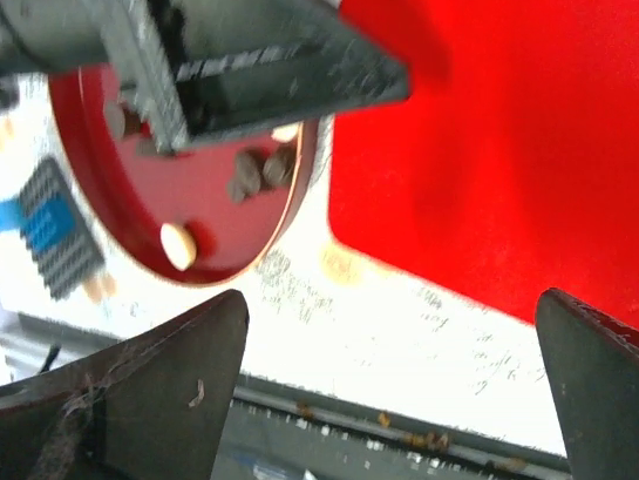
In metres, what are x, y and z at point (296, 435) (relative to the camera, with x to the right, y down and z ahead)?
(-0.019, 0.168, 0.441)

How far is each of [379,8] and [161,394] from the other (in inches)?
7.28

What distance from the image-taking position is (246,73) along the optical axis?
170 millimetres

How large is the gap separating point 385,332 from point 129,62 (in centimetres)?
24.8

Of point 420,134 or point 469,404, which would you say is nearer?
point 420,134

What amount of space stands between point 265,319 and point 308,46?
0.29 metres

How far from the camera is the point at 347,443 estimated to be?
403 millimetres

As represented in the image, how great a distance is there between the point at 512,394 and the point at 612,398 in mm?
228

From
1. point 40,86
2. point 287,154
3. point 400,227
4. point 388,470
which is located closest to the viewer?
point 400,227

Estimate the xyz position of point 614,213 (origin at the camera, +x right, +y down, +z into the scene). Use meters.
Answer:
(0.111, -0.010, 0.176)

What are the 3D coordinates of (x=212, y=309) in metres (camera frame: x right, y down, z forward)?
(-0.025, 0.017, 0.128)

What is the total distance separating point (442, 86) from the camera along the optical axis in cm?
20.9

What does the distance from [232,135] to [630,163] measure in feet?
0.46

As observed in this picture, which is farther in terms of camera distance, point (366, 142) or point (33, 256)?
point (33, 256)

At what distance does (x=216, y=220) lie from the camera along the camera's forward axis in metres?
0.43

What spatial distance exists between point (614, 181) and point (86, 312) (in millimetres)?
598

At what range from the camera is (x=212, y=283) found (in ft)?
1.39

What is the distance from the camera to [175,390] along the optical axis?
0.346 feet

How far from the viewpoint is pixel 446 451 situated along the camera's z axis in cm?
34.8

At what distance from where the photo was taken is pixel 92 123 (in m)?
0.51

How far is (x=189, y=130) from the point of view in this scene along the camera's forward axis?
0.543 ft

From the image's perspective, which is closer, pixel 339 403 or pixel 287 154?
pixel 287 154

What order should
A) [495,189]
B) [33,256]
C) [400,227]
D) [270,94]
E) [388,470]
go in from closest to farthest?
[270,94] < [495,189] < [400,227] < [388,470] < [33,256]
